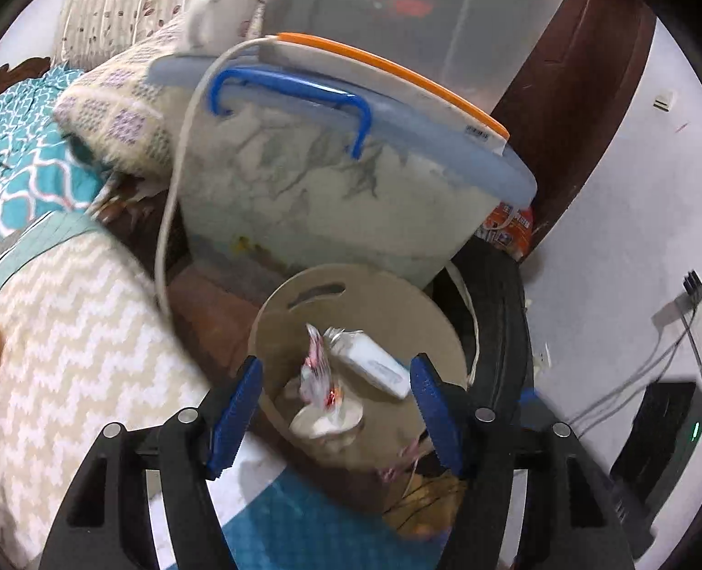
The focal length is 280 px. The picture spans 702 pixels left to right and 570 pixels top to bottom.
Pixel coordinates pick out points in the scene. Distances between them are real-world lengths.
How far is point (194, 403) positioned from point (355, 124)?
237mm

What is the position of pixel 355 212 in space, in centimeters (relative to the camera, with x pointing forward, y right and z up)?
(28.0, 0.5, 7.4)

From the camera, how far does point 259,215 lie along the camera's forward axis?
12.53 inches

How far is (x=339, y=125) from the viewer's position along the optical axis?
196 millimetres

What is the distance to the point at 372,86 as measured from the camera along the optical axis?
0.18 meters

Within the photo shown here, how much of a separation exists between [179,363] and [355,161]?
22.9 cm

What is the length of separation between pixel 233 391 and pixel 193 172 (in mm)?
330

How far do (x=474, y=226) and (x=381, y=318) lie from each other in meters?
0.16

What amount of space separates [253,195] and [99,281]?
0.20 meters

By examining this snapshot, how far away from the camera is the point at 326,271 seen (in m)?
0.31

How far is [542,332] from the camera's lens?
2.439 feet

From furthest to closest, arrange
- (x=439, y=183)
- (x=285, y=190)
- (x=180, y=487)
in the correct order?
(x=285, y=190)
(x=439, y=183)
(x=180, y=487)

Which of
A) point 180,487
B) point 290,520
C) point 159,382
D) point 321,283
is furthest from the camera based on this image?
point 321,283

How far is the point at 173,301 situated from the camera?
1.422 ft

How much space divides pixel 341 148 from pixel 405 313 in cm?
20.3

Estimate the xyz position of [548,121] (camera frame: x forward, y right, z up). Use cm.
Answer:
(76.9, 80.7, 66.3)

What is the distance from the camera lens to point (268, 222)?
32.3 cm

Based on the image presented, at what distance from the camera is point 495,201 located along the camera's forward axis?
0.25 m

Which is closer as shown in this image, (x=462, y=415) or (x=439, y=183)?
(x=462, y=415)

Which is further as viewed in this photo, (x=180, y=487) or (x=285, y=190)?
(x=285, y=190)

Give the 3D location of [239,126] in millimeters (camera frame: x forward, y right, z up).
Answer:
(237, -112, 163)

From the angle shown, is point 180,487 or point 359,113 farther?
point 359,113

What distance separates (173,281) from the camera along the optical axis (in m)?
0.46
